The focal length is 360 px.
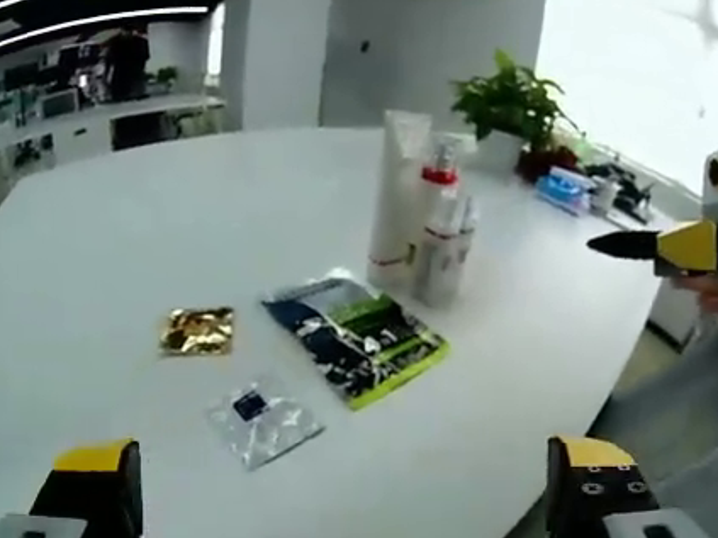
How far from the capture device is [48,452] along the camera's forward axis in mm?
157

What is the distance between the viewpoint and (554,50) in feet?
5.984

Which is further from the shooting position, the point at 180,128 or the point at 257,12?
the point at 180,128

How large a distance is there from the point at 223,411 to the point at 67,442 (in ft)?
0.419

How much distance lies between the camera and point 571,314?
0.396 m

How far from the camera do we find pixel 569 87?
1.852 metres

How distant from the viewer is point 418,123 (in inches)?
12.32

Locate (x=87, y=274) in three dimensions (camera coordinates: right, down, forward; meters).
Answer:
(-0.324, 0.001, 0.341)

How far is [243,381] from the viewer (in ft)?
0.844

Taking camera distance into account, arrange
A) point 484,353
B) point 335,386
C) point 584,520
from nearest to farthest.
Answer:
point 584,520
point 335,386
point 484,353

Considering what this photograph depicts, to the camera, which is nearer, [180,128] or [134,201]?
[134,201]

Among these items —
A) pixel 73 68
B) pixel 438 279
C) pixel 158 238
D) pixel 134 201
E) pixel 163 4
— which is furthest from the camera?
pixel 163 4

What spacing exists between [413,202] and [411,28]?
116.22 inches

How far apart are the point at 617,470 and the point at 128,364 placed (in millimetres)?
322

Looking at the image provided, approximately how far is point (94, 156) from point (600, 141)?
258.2cm

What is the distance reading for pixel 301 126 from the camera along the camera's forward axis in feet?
9.459

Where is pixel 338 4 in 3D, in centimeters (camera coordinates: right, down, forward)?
(-15.1, -268.4, 290.6)

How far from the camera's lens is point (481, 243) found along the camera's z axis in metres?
0.535

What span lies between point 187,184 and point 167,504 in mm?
589

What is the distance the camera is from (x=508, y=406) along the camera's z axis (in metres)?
0.266

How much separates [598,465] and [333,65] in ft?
12.368

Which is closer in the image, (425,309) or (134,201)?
(425,309)

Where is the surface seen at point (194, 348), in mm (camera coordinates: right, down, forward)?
(-139, 67, 276)
